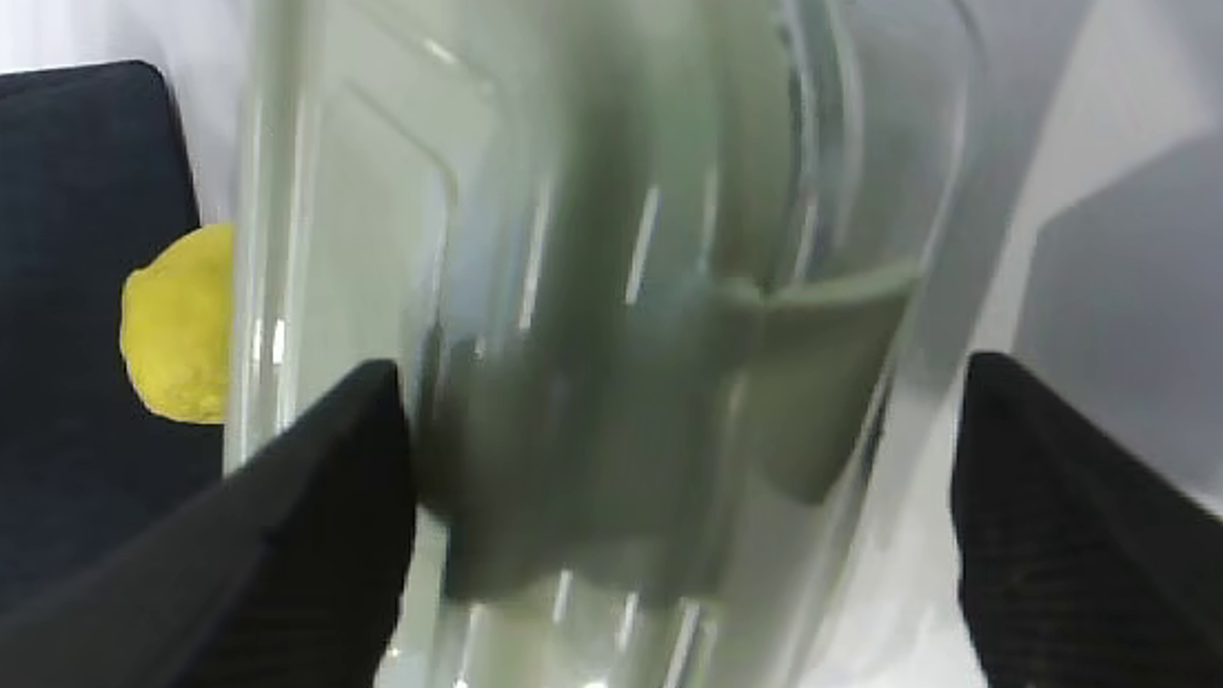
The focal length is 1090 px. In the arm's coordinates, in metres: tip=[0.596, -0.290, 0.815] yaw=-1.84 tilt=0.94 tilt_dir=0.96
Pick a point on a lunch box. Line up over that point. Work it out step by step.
Lunch box: at (593, 265)
Spot straight below the gripper: (676, 430)
Gap right in the image ≈ 0.017 m, after correcting for the viewing angle (in raw pixels, the point is left of the landing spot)
Gap up in the image ≈ 0.024 m
Image right, in the arm's axes = (cos(yaw), sin(yaw)) = (cos(-1.84), sin(-1.84)) = (-0.266, -0.964)
Image up, in the arm's axes = (-sin(yaw), cos(yaw)) = (0.964, -0.266)
Move = gap right · image right + gap up · image up = 0.017 · (-0.266, -0.964) + 0.024 · (0.964, -0.266) = (0.019, -0.023) m
Goal = tip + move = (0.596, -0.290) + (0.019, -0.023) = (0.615, -0.313) m
Length of the move = √(0.019² + (-0.023)²) = 0.030 m
Lined up already (within 0.02 m)? 0.030 ≥ 0.02, so no
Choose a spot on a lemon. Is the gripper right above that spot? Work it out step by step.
Lemon: at (176, 327)
Spot straight below the gripper: (676, 430)
Gap right in the image ≈ -0.188 m
Gap up in the image ≈ -0.027 m, after correcting for the viewing angle (in raw pixels, the point is above the landing spot)
Image right, in the arm's axes = (cos(yaw), sin(yaw)) = (cos(-1.84), sin(-1.84)) = (-0.266, -0.964)
Image up, in the arm's axes = (-sin(yaw), cos(yaw)) = (0.964, -0.266)
Move = gap right · image right + gap up · image up = -0.188 · (-0.266, -0.964) + (-0.027) · (0.964, -0.266) = (0.024, 0.188) m
Goal = tip + move = (0.596, -0.290) + (0.024, 0.188) = (0.620, -0.102) m
Length of the move = √(0.024² + 0.188²) = 0.190 m
Lined up (within 0.02 m)? 0.190 ≥ 0.02, so no
